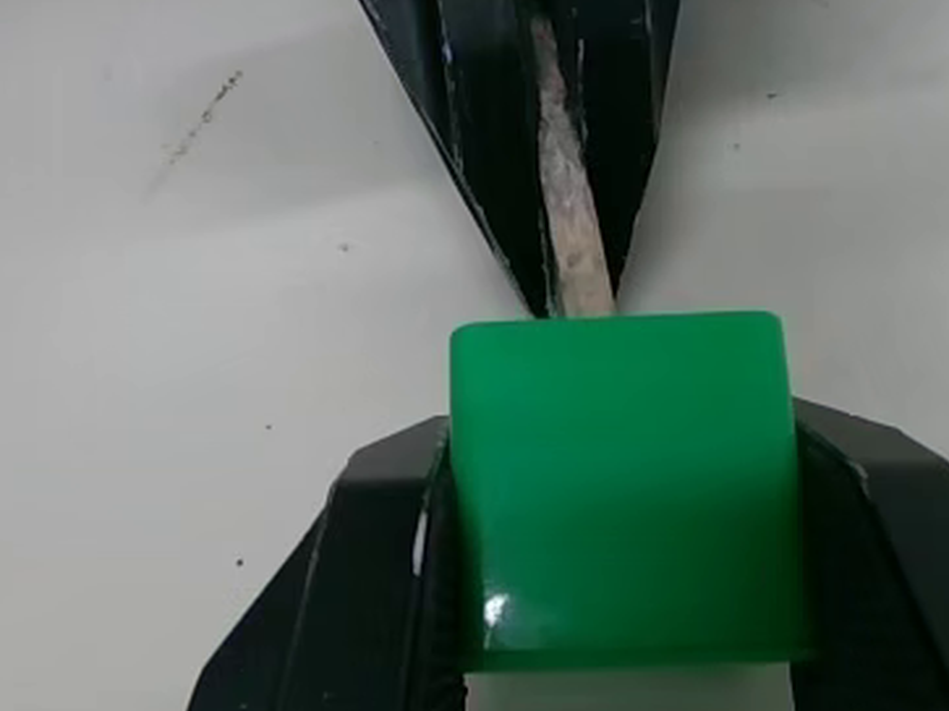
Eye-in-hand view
Input: I'm about to grab the dark green block. How wide is it, in inches? Number only.
Output: 1.0
Input: How far does the dark green block lie from the point of view of this shot, in inches? Number only.
Output: 3.2
